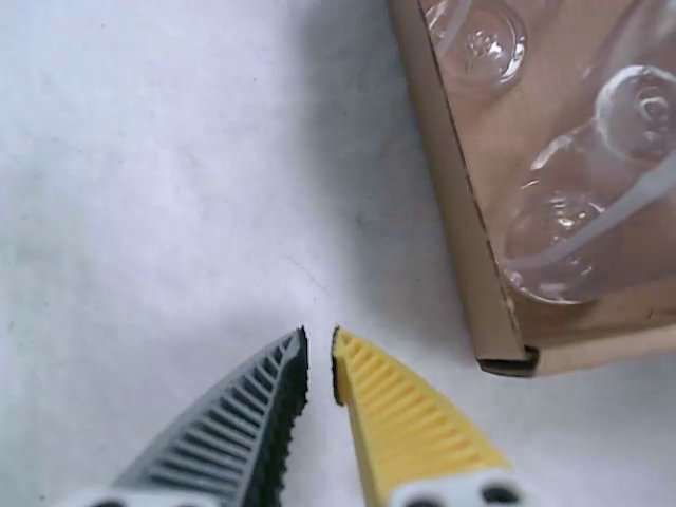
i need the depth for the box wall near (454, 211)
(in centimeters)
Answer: around 14.5 centimeters
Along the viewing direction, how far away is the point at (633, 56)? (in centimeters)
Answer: around 17.1 centimeters
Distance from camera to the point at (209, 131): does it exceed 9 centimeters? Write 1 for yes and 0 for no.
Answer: 1
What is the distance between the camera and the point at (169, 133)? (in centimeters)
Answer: around 17.8 centimeters
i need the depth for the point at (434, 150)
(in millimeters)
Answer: around 154 millimeters
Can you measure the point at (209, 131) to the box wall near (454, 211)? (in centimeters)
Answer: around 9.5 centimeters
